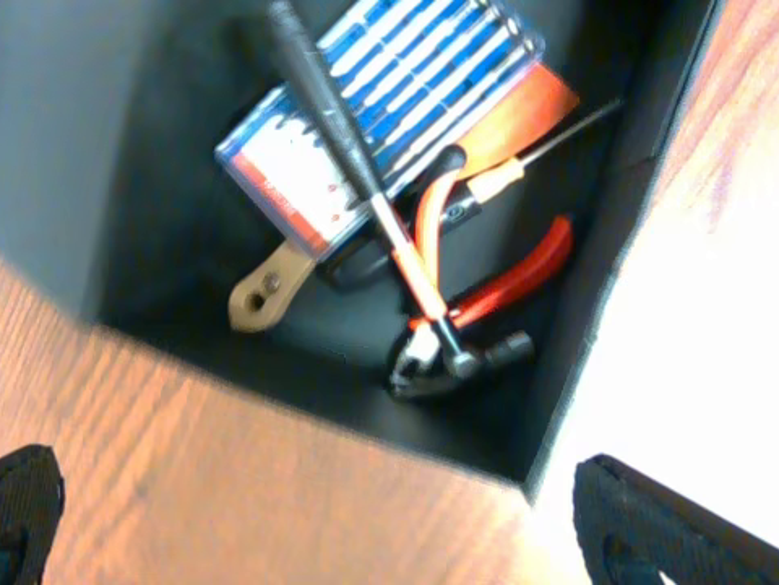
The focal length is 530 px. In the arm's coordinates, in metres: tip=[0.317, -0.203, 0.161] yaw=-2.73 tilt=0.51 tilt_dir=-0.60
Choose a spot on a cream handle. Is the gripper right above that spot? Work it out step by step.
Cream handle: pixel (263, 293)
Spot straight below the gripper: (413, 356)
Offset right in the picture ~ -0.074 m
Offset up in the picture ~ 0.029 m
Picture right, in the arm's axes = (cos(yaw), sin(yaw)) = (cos(-2.73), sin(-2.73)) = (-0.916, -0.400)
Picture up, in the arm's axes = (-sin(yaw), cos(yaw)) = (0.400, -0.916)
Move = offset right * picture right + offset up * picture up = -0.074 * (-0.916, -0.400) + 0.029 * (0.400, -0.916) = (0.079, 0.003) m
Goal = tip + move = (0.317, -0.203) + (0.079, 0.003) = (0.396, -0.200) m
Length of the move = sqrt(0.079**2 + 0.003**2) = 0.079 m
Lined up (within 0.02 m)? 0.079 >= 0.02, so no
